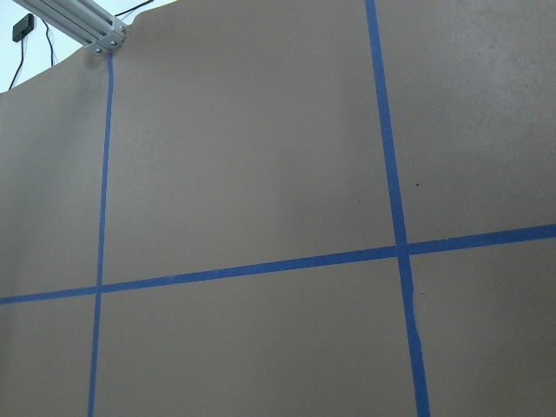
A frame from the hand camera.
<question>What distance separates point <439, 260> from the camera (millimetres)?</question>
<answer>341</answer>
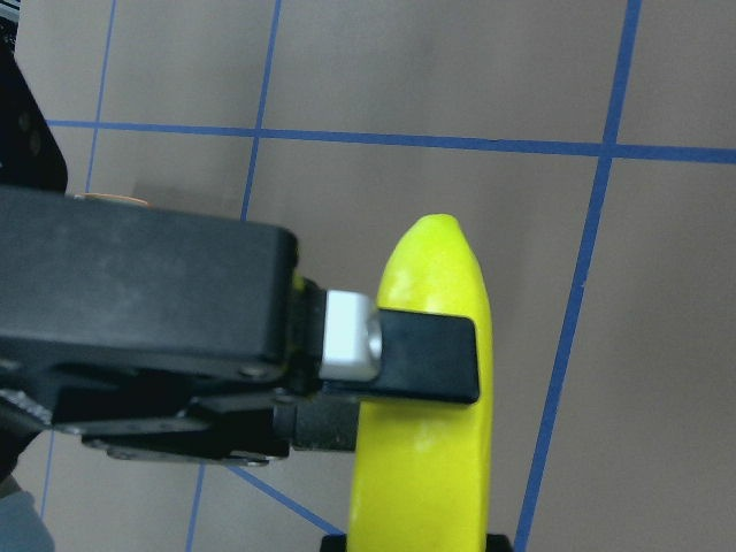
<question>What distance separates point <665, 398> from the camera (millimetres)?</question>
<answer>372</answer>
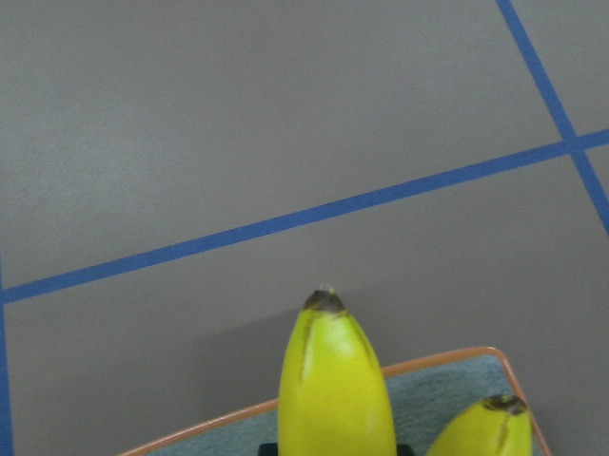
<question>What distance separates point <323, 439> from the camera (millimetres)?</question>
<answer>147</answer>
